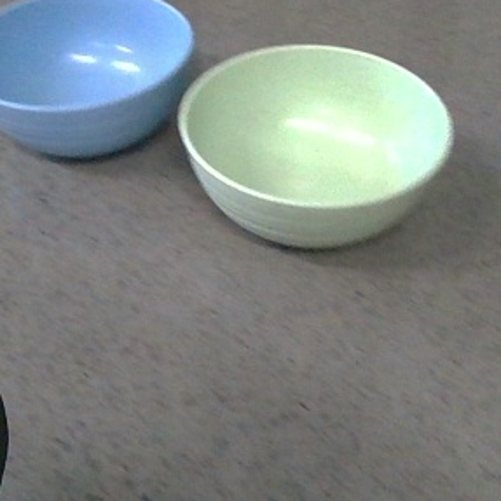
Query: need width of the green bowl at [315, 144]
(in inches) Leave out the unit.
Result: 5
